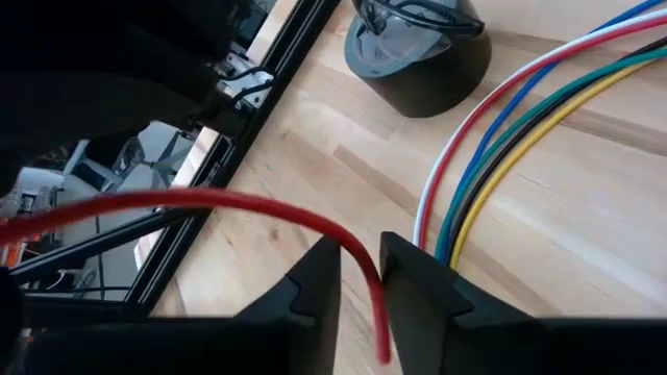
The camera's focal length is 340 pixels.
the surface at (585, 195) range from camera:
21 cm
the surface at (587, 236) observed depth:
21 cm
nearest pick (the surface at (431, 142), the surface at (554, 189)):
The surface at (554, 189)
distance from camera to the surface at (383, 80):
27 cm
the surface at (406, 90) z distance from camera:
27 cm
